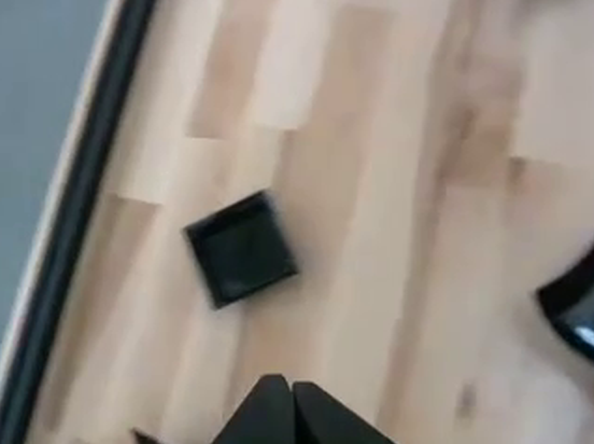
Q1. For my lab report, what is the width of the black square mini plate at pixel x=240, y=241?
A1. The black square mini plate at pixel x=240, y=241: about 59 millimetres.

